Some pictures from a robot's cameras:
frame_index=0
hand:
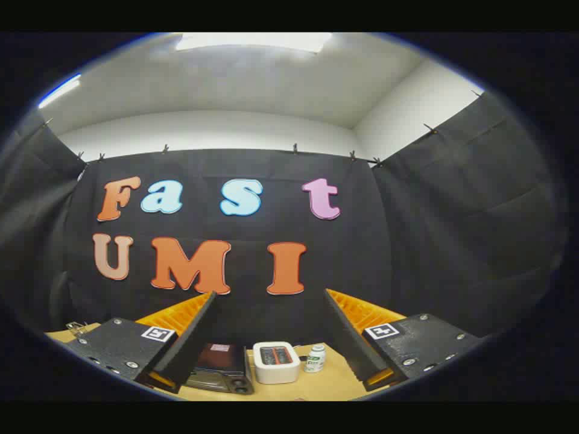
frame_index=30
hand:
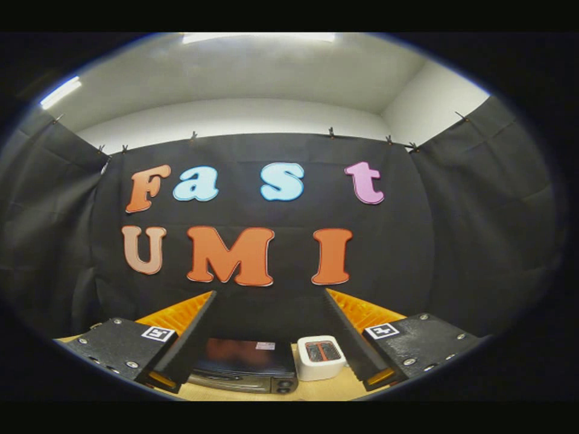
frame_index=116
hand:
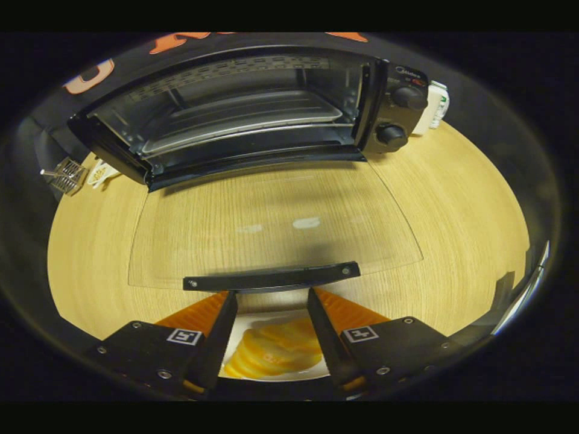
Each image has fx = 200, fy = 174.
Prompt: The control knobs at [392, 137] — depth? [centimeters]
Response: 16.4 cm

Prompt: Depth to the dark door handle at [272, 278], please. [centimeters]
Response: 14.0 cm

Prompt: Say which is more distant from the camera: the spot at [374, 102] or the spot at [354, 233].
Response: The spot at [354, 233]

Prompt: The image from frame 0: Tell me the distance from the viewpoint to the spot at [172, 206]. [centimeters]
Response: 78.9 cm

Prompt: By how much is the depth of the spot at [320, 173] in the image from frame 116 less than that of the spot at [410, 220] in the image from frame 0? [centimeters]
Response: 67.5 cm

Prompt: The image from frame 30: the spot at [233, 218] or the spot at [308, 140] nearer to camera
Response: The spot at [233, 218]

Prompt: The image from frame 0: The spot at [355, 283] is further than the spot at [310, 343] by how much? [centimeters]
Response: 14.9 cm

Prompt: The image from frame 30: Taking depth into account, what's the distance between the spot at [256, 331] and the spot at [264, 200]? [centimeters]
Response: 62.8 cm

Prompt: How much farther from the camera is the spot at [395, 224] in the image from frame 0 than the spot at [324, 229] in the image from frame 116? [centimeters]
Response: 78.5 cm

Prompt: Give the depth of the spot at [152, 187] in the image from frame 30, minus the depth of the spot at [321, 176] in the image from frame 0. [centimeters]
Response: -24.3 cm

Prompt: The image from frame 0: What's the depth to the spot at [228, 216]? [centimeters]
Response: 83.6 cm

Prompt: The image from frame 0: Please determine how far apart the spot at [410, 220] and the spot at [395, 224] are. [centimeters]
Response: 9.7 cm

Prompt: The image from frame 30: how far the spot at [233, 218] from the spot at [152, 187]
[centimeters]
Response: 47.0 cm

